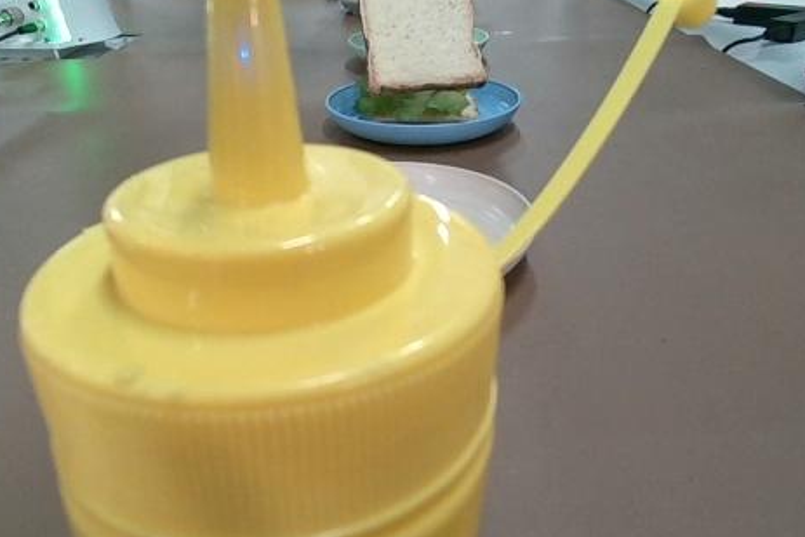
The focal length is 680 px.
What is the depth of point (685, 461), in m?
0.28
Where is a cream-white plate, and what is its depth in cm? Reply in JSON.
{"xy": [484, 200], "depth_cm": 48.3}
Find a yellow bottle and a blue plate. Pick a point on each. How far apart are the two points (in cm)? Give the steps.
Yellow bottle: pixel (259, 351), depth ≈ 6.8 cm
Blue plate: pixel (442, 134), depth ≈ 61.1 cm
Difference in the image plane ≈ 16.9 cm
Depth difference = 61.1 − 6.8 = 54.3 cm
Straight-line distance = √(difference in the image plane² + depth difference²) = √(16.9² + 54.3²) = 56.9 cm
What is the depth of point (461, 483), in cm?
8.3
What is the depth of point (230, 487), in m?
0.07
